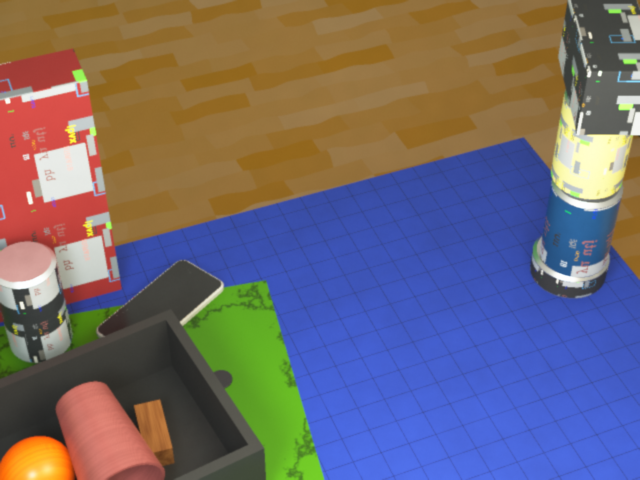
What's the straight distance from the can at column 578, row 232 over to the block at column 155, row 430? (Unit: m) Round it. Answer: About 0.5m.
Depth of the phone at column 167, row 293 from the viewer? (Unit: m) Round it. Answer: About 1.3m.
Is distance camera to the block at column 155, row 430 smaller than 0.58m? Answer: No.
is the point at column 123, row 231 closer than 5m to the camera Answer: Yes.
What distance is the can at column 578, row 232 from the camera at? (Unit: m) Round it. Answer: About 1.3m.
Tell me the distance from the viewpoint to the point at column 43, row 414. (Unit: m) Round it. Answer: About 1.2m.
